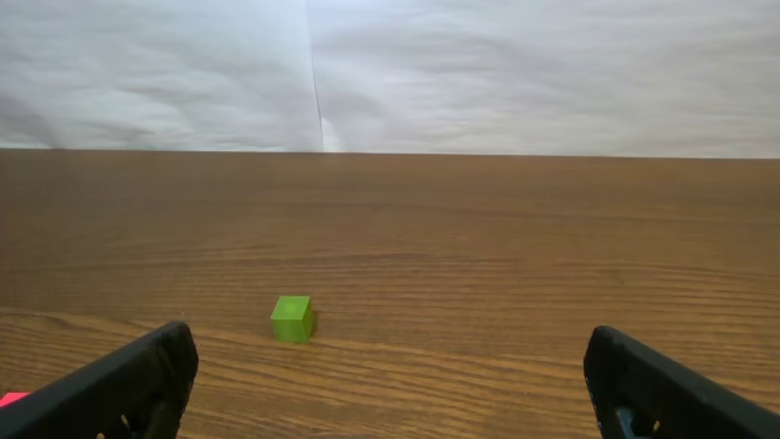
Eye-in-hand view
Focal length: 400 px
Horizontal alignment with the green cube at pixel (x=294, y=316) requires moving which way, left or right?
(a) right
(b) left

b

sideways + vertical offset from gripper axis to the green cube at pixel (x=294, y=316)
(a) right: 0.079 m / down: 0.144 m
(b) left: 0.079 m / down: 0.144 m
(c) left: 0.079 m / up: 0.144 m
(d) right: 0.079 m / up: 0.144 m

b

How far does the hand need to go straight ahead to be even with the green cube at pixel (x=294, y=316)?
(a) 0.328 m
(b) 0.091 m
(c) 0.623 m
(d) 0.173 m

d

